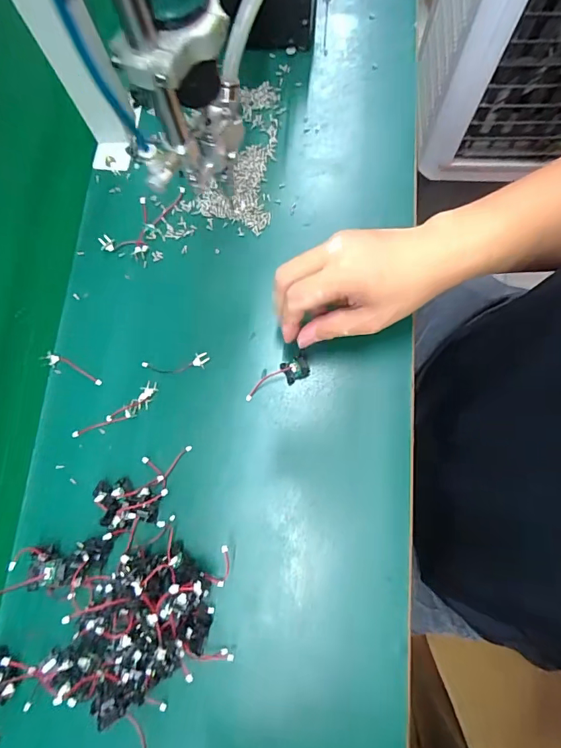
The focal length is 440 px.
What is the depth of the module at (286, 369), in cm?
41.5
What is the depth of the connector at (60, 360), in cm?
42.5
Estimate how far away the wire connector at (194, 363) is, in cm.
42.5
